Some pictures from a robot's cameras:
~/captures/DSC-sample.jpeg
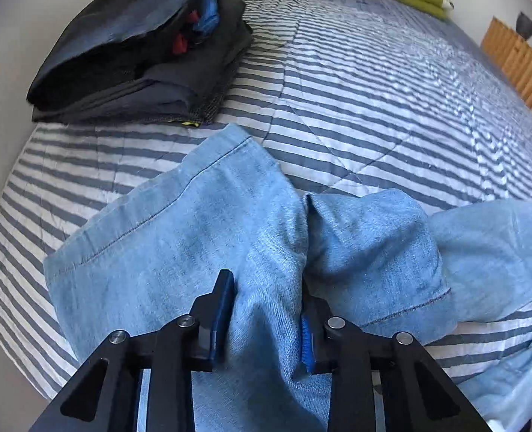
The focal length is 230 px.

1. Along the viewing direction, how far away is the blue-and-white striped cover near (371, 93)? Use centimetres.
25.6
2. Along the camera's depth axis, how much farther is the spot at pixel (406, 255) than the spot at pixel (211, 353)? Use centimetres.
6.5
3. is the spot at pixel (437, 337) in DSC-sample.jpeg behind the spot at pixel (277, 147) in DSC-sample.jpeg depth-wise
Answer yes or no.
No
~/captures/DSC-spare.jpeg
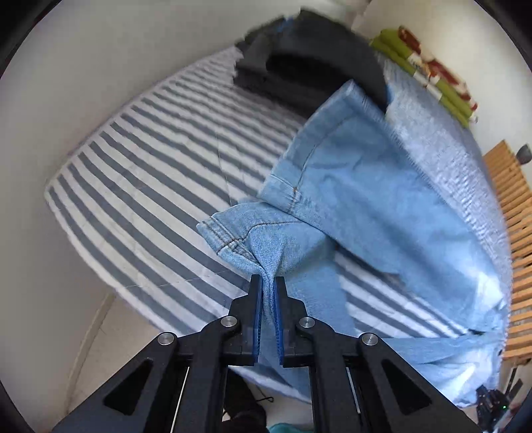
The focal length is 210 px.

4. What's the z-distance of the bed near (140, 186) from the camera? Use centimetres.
22.2
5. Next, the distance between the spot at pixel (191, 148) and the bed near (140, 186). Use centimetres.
8.8
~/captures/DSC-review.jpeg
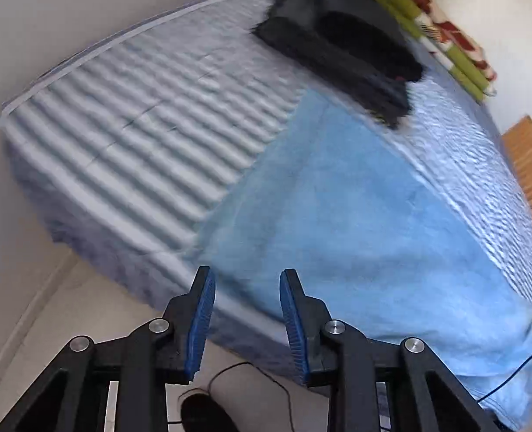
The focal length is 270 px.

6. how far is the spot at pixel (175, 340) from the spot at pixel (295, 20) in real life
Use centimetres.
38.6
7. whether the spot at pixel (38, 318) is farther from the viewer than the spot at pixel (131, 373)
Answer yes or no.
Yes
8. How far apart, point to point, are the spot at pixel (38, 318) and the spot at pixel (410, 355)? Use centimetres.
75.4
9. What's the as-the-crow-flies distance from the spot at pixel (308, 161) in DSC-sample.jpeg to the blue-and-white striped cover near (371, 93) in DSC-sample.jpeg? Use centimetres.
16.2
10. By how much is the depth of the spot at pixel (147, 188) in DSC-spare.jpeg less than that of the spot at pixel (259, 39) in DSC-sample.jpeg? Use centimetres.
8.1
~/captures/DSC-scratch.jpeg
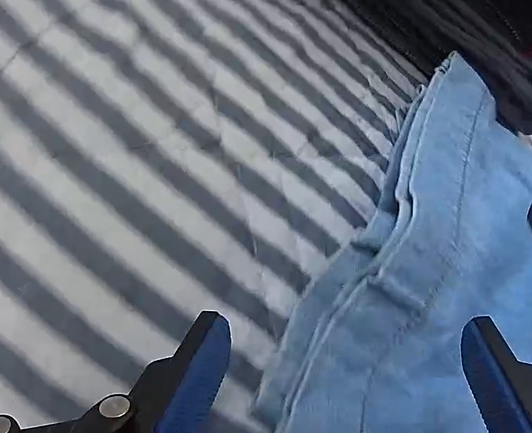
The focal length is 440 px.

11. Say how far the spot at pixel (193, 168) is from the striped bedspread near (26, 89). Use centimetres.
7.0
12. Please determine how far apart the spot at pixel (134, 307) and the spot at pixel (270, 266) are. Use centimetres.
5.2
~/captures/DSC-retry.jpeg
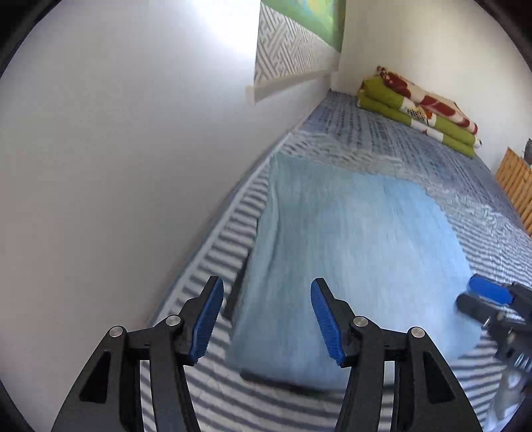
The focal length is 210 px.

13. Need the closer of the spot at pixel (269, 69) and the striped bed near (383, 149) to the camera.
spot at pixel (269, 69)
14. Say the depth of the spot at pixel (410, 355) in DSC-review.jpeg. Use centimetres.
6.4
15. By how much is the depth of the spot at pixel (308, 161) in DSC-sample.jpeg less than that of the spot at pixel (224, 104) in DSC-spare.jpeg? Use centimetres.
9.3
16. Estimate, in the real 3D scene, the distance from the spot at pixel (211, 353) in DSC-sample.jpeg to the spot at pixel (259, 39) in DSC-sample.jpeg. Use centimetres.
41.6
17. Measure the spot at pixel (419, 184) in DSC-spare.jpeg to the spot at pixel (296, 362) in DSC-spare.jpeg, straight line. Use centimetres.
34.2
